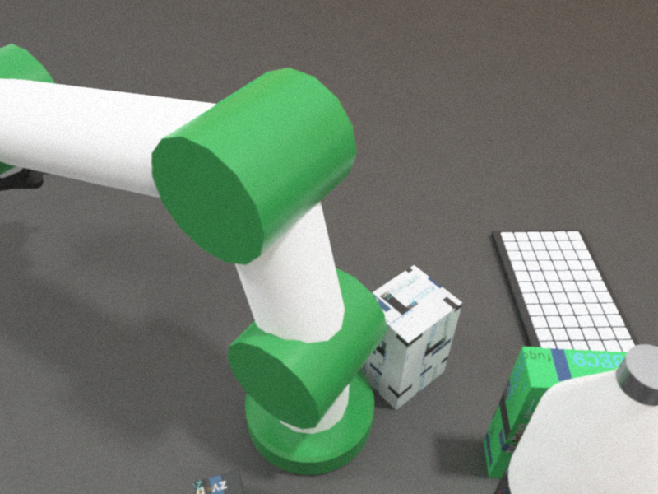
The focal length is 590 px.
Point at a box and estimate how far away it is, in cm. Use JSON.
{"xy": [411, 336], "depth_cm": 56.6}
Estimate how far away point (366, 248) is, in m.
0.83
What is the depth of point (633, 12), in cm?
142.8
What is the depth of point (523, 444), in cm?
40.7
